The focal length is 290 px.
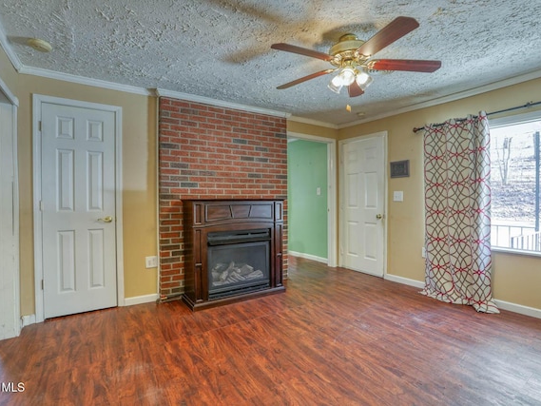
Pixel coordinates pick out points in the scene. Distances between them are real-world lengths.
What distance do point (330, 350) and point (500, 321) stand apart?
164 centimetres

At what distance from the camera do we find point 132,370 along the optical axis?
189cm

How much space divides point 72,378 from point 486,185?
12.0 feet

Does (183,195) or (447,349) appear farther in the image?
(183,195)

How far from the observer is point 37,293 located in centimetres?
263

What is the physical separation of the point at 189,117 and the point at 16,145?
151cm

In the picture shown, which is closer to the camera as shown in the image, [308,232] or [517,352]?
[517,352]

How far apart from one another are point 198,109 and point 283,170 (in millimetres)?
1338

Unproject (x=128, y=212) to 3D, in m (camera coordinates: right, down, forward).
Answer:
(-1.42, 0.10, 2.99)

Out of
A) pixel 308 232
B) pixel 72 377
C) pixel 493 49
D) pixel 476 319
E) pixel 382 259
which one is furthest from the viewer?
pixel 308 232

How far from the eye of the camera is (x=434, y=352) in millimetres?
2033

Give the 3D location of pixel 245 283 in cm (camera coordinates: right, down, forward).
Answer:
(-27, 89, 322)

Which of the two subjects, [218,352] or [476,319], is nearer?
[218,352]

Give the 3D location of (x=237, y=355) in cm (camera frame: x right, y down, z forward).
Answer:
(-23, 107, 205)

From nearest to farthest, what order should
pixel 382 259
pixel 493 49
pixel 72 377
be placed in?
pixel 72 377, pixel 493 49, pixel 382 259

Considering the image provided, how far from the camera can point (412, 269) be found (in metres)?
3.56

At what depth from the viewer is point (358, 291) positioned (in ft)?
11.1

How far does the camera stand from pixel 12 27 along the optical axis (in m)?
1.94

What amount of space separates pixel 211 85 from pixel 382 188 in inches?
98.6

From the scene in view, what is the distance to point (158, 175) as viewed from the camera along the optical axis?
10.2 ft

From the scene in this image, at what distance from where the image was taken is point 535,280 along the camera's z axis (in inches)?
101

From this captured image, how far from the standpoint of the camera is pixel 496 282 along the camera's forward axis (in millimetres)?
2817

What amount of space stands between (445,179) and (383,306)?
1521 millimetres
